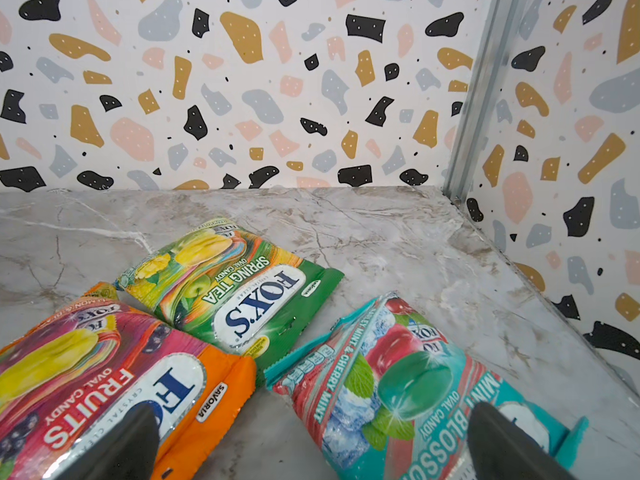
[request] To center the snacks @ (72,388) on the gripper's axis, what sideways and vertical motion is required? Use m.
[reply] left: 0.136, down: 0.062
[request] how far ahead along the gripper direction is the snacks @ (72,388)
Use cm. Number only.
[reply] 6.0
